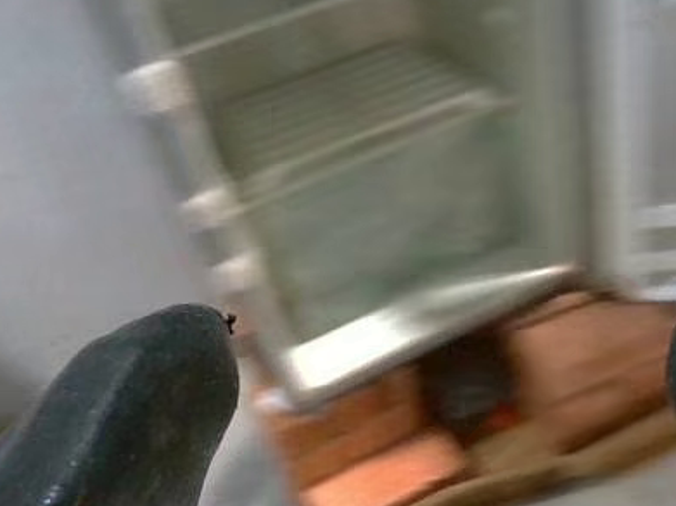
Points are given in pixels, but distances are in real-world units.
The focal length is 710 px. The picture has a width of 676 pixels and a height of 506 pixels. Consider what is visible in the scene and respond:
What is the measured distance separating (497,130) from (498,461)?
0.478 m

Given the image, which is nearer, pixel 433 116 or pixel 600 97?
pixel 600 97

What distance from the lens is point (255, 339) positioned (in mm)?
821

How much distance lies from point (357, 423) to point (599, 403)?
0.341m

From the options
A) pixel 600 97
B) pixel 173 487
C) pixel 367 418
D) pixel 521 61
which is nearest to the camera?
pixel 173 487

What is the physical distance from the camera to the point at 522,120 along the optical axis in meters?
0.889

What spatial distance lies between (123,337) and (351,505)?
92.3cm

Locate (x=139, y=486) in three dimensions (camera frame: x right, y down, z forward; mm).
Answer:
(-21, 24, 73)

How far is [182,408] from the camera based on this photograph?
0.084 meters

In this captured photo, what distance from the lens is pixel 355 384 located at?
911 millimetres

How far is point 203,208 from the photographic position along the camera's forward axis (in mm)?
716

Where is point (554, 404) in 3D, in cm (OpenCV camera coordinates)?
(29.1, 20.7, 90.7)

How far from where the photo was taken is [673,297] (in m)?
0.814

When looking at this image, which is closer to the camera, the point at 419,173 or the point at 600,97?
the point at 600,97

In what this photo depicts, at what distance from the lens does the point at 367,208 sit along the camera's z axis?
2.968 feet

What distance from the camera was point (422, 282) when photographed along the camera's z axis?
0.993m

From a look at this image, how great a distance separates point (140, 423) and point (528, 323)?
0.939 meters

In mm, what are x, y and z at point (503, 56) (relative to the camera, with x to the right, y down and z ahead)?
(207, -245, 874)

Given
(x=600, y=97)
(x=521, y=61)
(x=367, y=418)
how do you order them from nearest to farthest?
(x=600, y=97) < (x=521, y=61) < (x=367, y=418)

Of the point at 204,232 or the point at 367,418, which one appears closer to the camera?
the point at 204,232

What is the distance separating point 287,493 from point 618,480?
49.5 centimetres

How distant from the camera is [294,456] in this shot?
940mm

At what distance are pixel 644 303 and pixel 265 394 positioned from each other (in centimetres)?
51.5
